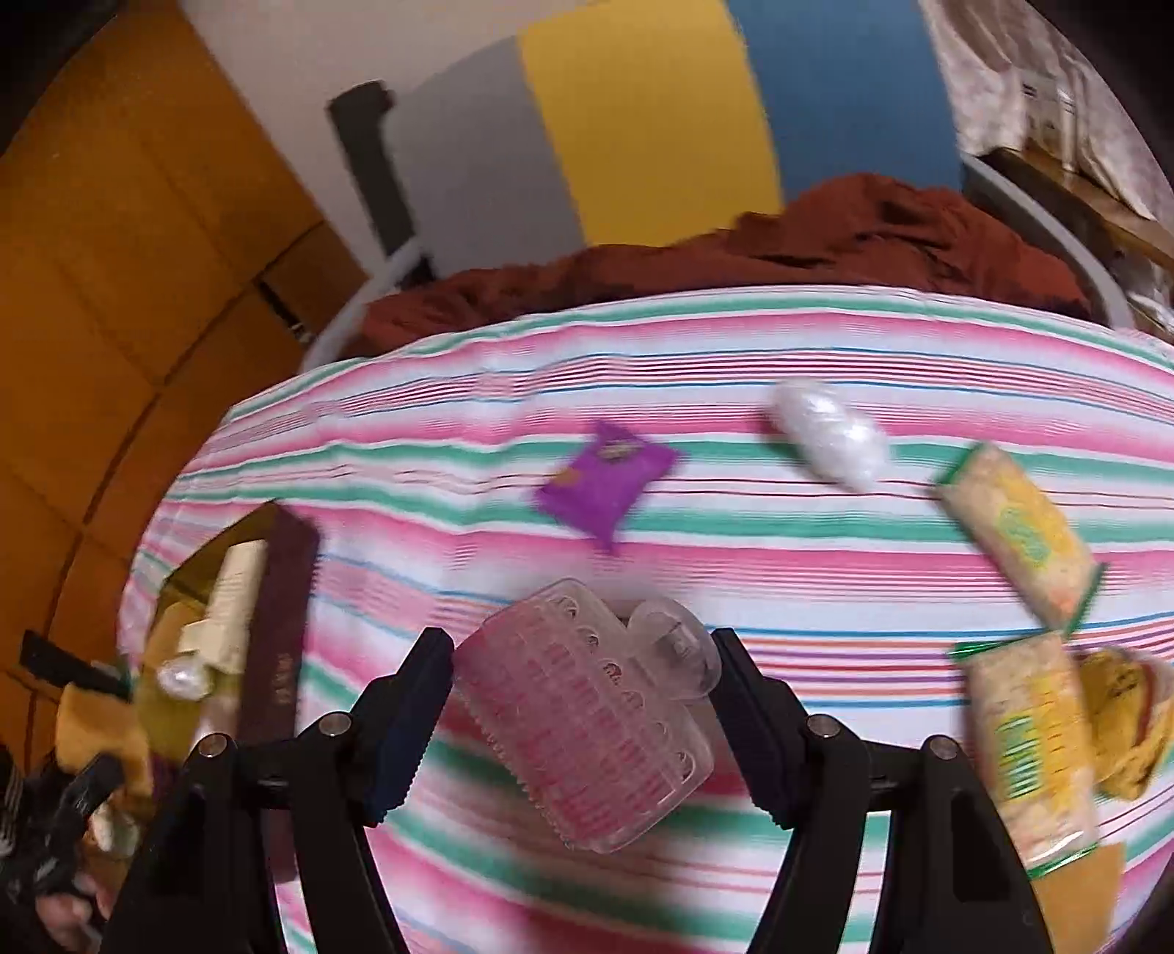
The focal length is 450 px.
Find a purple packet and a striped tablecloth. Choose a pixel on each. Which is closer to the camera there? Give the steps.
Purple packet: pixel (604, 483), depth ~ 21.7 cm
Striped tablecloth: pixel (734, 573), depth ~ 19.5 cm
Compare the depths: 19.5 < 21.7
Closer to the camera: striped tablecloth
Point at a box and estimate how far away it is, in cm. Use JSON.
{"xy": [219, 624], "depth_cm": 24.0}
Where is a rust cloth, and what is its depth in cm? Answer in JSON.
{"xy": [807, 249], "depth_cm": 33.6}
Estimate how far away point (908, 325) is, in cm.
22.8
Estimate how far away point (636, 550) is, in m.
0.218
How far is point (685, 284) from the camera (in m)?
0.325
